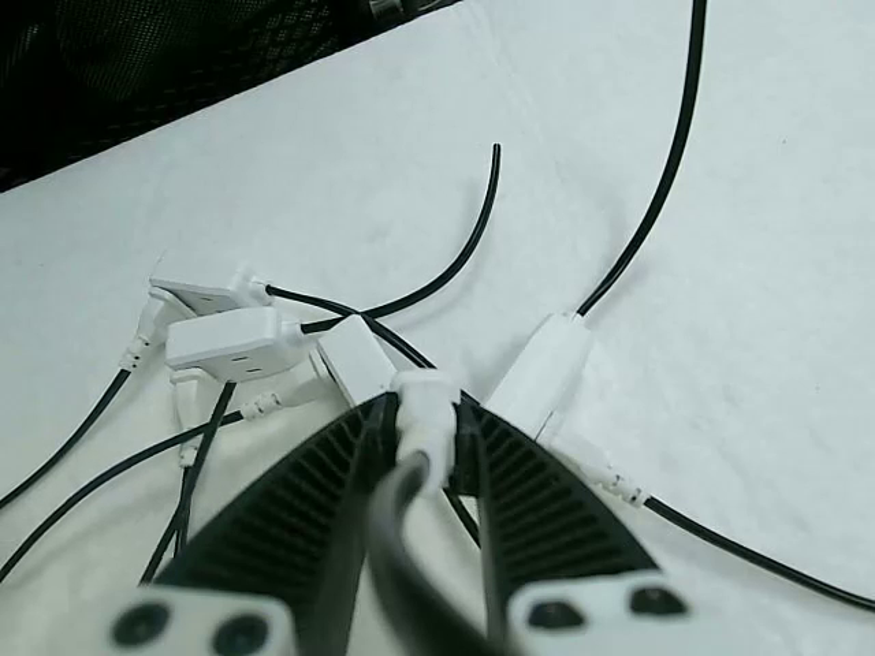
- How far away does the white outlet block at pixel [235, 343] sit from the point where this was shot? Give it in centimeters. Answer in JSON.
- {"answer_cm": 24.4}
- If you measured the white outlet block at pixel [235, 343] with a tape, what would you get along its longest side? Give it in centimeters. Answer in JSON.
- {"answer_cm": 5.3}
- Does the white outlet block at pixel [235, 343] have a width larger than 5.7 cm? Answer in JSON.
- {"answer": false}
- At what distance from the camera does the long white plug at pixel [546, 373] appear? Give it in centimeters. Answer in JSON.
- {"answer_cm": 21.2}
